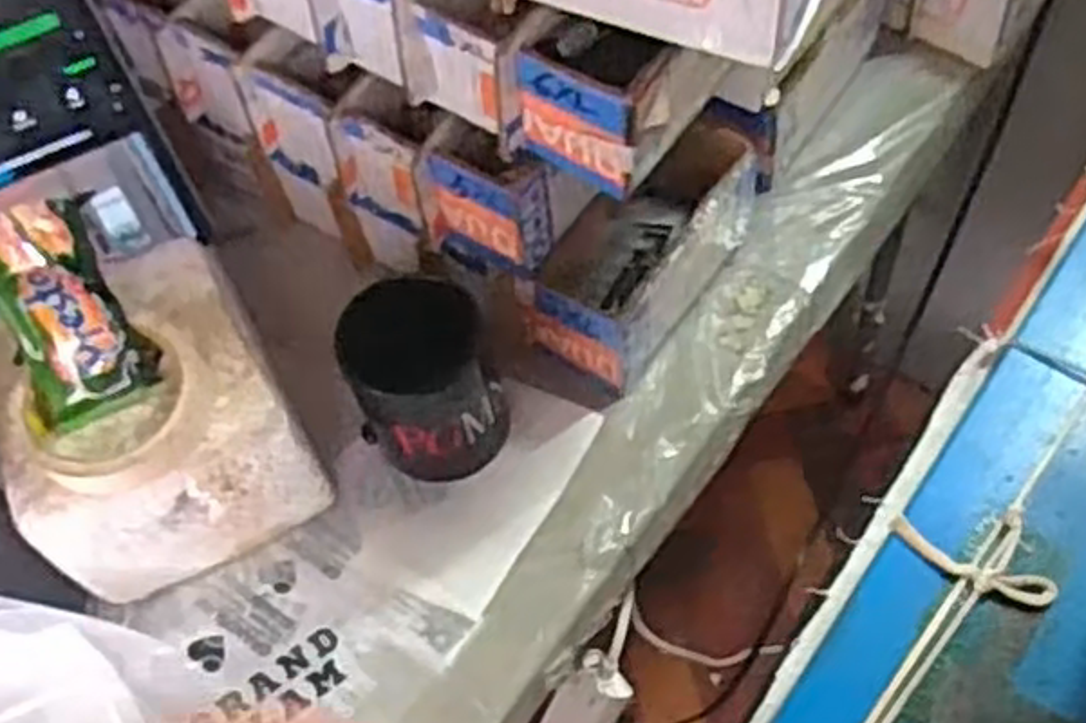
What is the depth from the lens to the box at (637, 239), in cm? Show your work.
Opposite edges: (746, 137), (555, 359)
Actual size across the view ≈ 17.9 cm
Apparent size = √((746 − 555)² + (359 − 137)²) = 293 px
Focal length ≈ 1190 px
Distance = focal length × actual size / apparent size = 1190 × 17.9 / 293 = 72.7 cm
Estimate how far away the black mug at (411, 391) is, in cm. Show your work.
Opposite edges: (385, 277), (459, 480)
Actual size across the view ≈ 12.1 cm
Apparent size = √((459 − 385)² + (480 − 277)²) = 216 px
Distance = focal length × actual size / apparent size = 1190 × 12.1 / 216 = 66.7 cm
